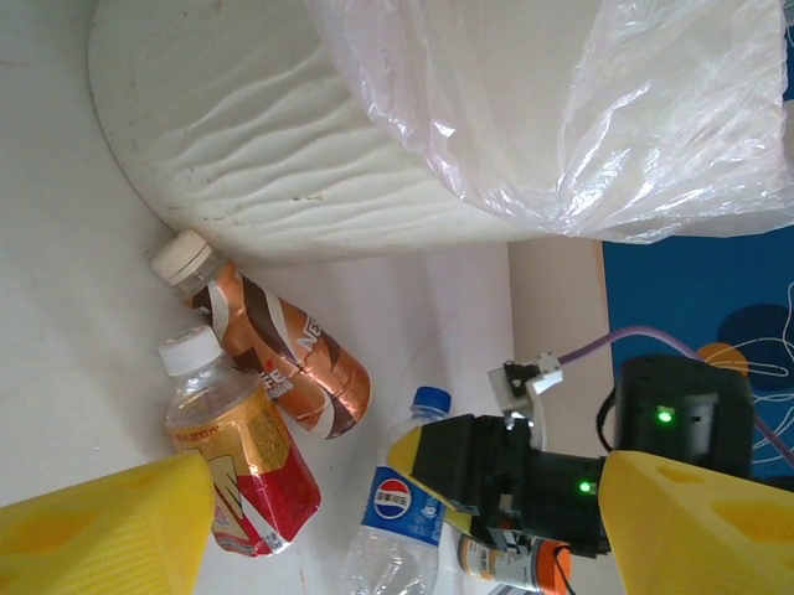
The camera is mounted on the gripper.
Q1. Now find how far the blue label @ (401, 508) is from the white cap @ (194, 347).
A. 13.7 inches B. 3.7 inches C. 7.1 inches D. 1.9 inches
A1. C

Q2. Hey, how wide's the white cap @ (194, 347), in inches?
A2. 1.2 inches

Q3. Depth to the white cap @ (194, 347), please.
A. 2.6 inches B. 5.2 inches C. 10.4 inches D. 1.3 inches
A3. C

